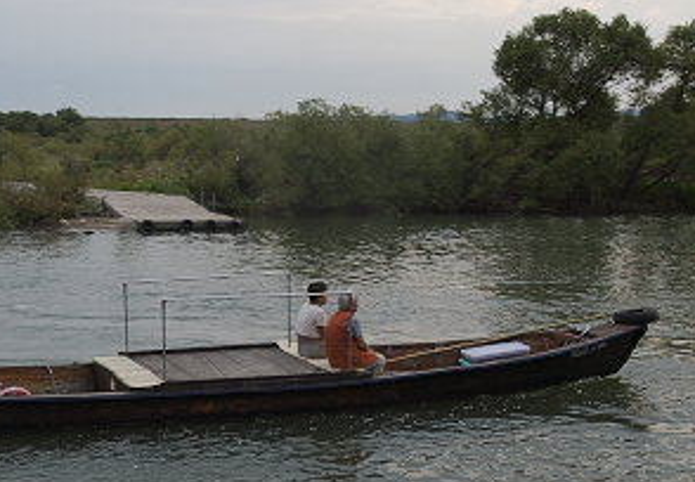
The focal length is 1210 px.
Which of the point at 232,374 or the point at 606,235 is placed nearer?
the point at 232,374

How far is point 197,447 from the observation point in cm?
1833

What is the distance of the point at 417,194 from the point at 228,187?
37.3 ft

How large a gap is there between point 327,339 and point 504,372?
125 inches

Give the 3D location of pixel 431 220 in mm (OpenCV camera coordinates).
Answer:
(4641, -1089, 68213)

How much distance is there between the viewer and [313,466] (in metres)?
17.6

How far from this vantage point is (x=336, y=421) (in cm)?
1989

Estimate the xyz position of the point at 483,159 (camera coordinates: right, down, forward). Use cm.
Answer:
(816, -489, 7431)

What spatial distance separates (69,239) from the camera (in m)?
55.2

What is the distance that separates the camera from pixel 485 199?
7388cm

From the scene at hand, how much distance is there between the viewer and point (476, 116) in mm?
76577

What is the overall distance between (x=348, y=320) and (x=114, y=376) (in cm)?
408

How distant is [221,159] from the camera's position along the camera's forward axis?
76.2m

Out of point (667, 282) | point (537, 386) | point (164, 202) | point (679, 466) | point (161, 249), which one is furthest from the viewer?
point (164, 202)

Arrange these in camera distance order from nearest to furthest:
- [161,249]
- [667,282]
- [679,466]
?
[679,466]
[667,282]
[161,249]

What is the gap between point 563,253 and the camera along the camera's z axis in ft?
165

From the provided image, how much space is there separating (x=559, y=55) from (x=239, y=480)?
61451mm

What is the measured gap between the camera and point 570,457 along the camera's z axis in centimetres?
1835

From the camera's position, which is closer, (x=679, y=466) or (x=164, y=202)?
(x=679, y=466)

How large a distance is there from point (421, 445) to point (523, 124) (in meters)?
58.9

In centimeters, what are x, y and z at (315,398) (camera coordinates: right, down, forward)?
(-53, 260, 1990)

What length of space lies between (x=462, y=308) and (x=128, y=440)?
16.6 m

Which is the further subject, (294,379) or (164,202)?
(164,202)
